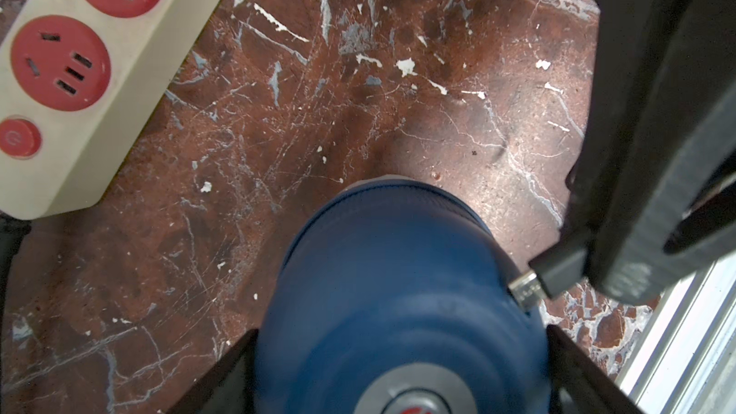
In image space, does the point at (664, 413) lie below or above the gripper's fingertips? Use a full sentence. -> In the image, the point at (664, 413) is below the gripper's fingertips.
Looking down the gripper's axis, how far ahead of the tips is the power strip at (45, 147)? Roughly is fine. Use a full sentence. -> The power strip at (45, 147) lies ahead of the gripper tips, along the gripper axis, by 60 millimetres.
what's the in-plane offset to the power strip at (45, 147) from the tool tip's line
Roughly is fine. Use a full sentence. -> You point straight at the power strip at (45, 147) after moving 153 millimetres left and 36 millimetres up.
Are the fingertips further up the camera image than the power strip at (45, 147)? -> No.
